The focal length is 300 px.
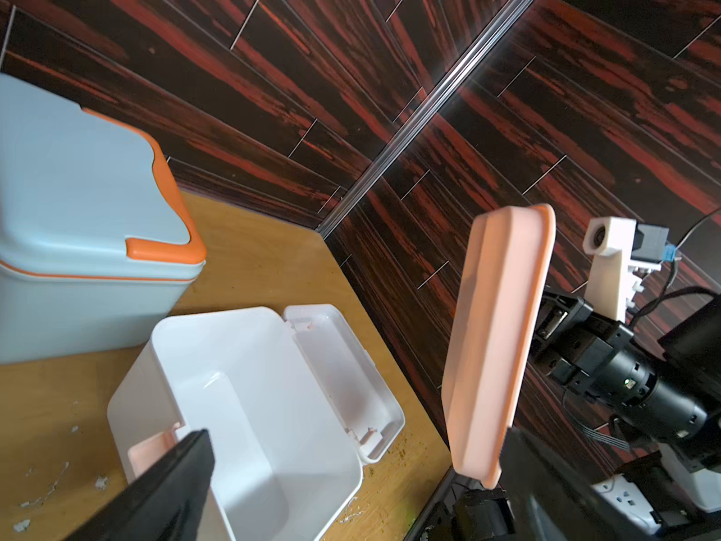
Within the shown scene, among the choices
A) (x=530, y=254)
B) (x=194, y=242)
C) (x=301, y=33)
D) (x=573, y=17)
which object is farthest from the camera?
(x=573, y=17)

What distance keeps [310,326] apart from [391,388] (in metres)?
0.304

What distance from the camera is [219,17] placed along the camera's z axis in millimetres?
461

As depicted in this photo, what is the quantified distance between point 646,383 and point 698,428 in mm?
47

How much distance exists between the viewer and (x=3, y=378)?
10.28 inches

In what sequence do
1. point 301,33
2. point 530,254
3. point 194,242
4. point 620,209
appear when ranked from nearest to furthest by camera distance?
point 530,254, point 194,242, point 301,33, point 620,209

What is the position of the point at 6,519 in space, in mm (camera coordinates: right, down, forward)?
(-266, 174, 216)

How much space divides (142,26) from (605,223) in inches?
24.05

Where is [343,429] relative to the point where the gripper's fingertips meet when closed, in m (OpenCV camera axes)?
(-0.017, 0.116, 0.243)

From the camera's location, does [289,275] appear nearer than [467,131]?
Yes

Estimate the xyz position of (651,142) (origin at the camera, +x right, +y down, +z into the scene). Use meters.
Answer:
(0.569, -0.235, 0.614)

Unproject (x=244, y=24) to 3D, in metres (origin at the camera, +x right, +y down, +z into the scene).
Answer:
(-0.188, -0.372, 0.488)

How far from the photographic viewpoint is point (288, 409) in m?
0.372

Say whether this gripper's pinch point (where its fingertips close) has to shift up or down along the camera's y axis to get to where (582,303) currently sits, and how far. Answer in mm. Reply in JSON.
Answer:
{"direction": "up", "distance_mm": 26}

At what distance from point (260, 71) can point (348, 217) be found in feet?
1.593

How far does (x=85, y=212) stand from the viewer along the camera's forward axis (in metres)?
0.244

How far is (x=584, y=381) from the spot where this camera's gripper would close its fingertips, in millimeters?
241

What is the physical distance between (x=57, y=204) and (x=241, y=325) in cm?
19.8

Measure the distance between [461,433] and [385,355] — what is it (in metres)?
0.549

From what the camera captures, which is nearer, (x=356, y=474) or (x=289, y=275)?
(x=356, y=474)

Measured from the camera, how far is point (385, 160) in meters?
0.921

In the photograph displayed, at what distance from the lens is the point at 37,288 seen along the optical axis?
8.95 inches

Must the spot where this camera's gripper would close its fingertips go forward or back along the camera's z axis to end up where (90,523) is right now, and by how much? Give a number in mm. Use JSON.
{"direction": "back", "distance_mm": 35}

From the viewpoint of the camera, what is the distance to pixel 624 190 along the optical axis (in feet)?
2.067

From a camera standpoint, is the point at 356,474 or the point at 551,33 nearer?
the point at 356,474

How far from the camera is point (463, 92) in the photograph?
0.818 metres

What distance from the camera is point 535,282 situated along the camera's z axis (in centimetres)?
22.2
